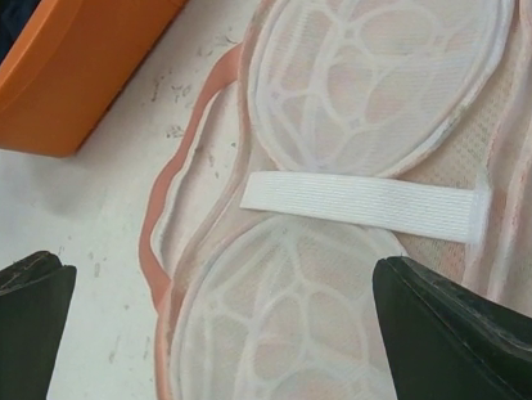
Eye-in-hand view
Q: A person faces the camera. To push the peach strap at 225,70 toward the white elastic strap at 429,211, which way should they slide it, their right or left?
A: left
Q: If the arm drove the camera straight at either of the peach strap at 225,70 or the white elastic strap at 429,211 at the same speed, which would leave less time to stop before impact?
A: the white elastic strap
Q: If this photo were flipped vertically, top to bottom, would the peach strap at 225,70 be on the left or right side of the white elastic strap at 429,211?
A: left
Q: Which of the peach strap at 225,70 or the white elastic strap at 429,211 would a ball rolled straight from the camera at constant speed take longer to hit, if aimed at each in turn?
A: the peach strap
